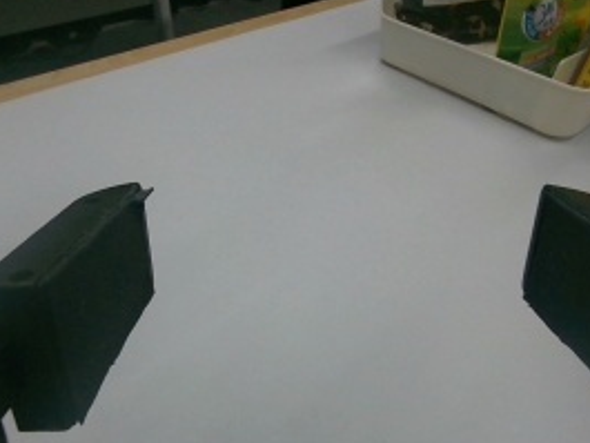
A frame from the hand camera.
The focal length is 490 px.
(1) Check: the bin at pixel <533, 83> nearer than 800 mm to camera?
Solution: yep
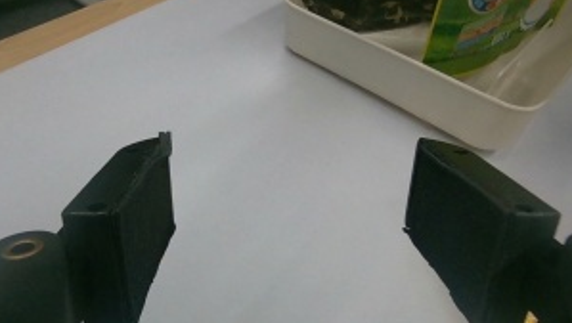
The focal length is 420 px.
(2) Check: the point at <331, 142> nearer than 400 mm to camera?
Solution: yep
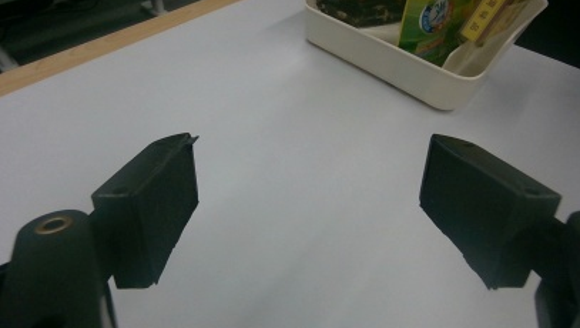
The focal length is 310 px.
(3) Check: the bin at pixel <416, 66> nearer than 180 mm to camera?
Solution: nope
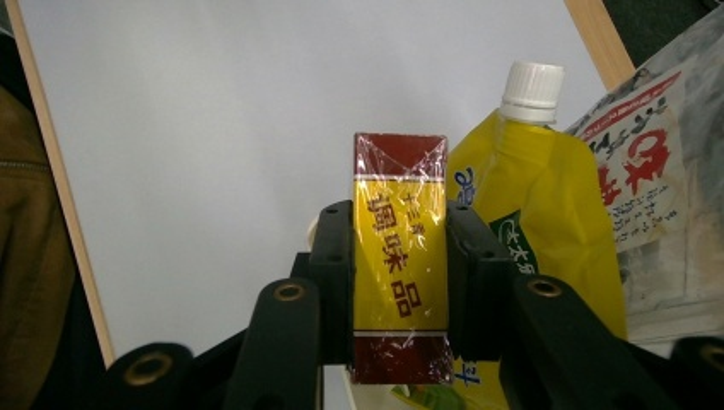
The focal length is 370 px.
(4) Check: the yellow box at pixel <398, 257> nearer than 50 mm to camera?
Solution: nope
